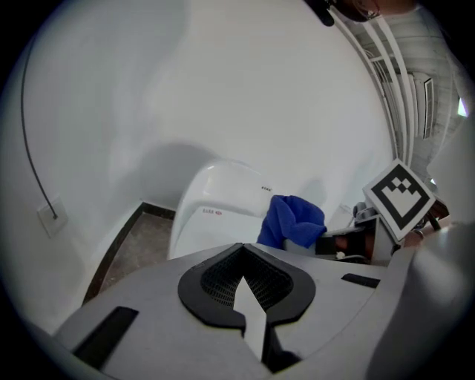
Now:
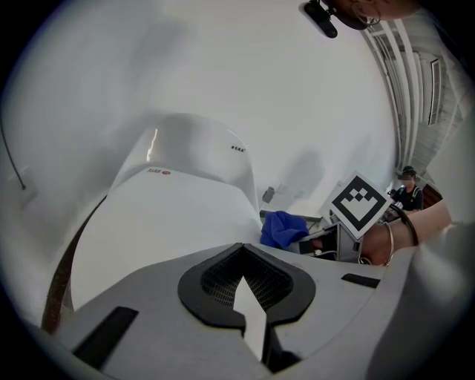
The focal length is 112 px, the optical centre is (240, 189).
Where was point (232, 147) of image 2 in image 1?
[262, 187]
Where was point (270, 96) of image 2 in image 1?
[287, 134]
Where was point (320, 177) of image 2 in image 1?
[324, 199]
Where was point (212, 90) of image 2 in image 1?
[240, 129]
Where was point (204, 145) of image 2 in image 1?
[243, 187]
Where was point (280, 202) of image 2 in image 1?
hidden
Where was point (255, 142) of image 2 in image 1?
[272, 173]
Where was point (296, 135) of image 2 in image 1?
[305, 166]
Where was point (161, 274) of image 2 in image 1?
on the gripper
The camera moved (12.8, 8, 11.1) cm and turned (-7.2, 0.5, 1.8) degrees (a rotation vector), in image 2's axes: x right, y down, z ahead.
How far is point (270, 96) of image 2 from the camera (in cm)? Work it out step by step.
In image 1: (287, 134)
Lens distortion: too large to triangulate
Estimated depth ≈ 54.9 cm
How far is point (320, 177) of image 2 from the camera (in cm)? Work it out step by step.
In image 1: (324, 199)
Lens distortion: too large to triangulate
Estimated depth ≈ 101.5 cm
